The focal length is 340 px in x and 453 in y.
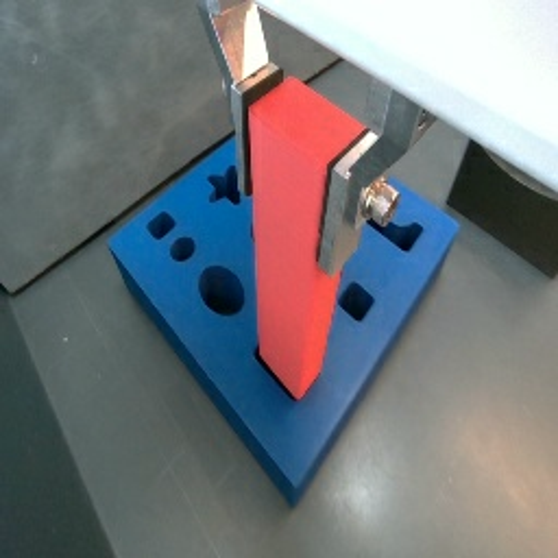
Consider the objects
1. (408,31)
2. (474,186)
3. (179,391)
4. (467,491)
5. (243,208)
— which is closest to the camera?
(408,31)

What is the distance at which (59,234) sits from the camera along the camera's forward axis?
0.35m

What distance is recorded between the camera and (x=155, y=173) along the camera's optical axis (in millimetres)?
403

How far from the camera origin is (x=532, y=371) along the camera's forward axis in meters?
0.29

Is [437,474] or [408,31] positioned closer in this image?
[408,31]

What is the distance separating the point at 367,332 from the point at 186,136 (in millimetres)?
291

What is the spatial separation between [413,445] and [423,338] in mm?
76

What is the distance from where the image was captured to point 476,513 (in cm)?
24.1

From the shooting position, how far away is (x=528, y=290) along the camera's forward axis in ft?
1.08

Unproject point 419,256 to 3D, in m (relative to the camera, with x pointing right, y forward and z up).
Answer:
(0.125, 0.289, 0.016)

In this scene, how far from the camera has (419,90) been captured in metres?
0.07

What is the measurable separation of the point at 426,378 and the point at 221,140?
326 millimetres

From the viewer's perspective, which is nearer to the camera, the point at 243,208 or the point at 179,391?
the point at 179,391

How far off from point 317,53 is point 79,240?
38.0 cm

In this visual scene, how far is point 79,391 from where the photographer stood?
0.29m

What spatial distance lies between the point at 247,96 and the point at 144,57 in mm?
329

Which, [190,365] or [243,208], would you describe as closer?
[190,365]

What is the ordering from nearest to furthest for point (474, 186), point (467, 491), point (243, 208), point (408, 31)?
point (408, 31)
point (467, 491)
point (243, 208)
point (474, 186)

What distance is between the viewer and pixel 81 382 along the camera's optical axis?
29.7cm

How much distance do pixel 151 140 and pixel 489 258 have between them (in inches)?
15.12

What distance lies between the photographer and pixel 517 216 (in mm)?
334

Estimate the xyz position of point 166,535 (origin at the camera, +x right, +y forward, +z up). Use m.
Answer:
(-0.075, 0.240, -0.135)

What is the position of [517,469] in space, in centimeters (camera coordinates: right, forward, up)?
(18.4, 25.3, -10.6)
